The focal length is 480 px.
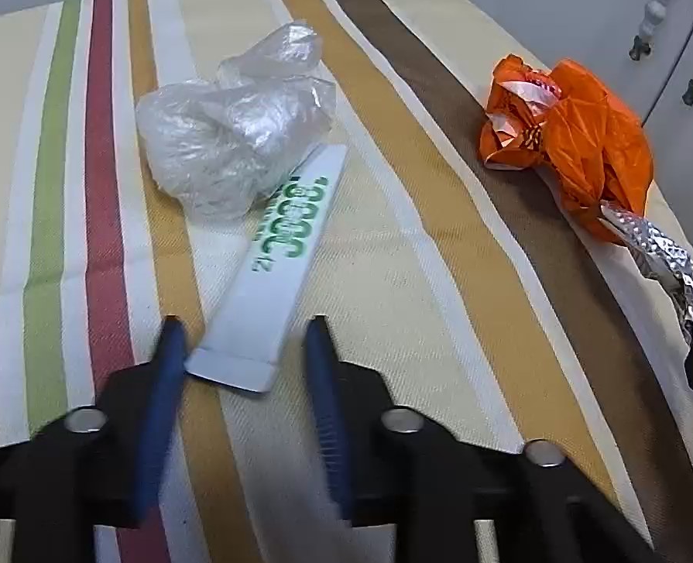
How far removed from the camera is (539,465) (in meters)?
0.075

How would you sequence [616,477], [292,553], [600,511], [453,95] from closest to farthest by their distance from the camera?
[600,511]
[292,553]
[616,477]
[453,95]

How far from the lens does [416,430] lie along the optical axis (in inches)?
3.32

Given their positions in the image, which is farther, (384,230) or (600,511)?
(384,230)

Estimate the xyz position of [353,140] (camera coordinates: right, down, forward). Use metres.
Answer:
(0.004, -0.054, 0.178)

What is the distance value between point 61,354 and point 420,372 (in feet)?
0.330

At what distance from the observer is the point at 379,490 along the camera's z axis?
2.96 inches

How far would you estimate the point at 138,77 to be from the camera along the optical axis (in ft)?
0.601

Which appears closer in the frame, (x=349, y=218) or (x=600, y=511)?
(x=600, y=511)

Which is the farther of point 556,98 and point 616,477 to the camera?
point 556,98

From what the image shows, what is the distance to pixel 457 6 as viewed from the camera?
10.58 inches

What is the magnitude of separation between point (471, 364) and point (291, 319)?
0.179 ft

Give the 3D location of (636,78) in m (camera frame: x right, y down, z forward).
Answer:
(0.335, -0.202, 0.424)

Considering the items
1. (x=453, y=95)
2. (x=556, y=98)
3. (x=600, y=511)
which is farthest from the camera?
(x=453, y=95)

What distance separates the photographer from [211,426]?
0.377 ft

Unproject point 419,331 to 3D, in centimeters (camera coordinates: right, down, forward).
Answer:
(2.2, 1.5, 14.0)

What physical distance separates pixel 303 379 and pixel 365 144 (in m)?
0.096

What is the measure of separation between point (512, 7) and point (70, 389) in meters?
0.639

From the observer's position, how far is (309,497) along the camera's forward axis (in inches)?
4.33

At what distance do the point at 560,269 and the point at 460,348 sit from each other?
5.4 centimetres

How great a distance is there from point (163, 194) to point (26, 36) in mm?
158

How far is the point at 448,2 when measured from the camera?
270 mm

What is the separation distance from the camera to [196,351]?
120 mm
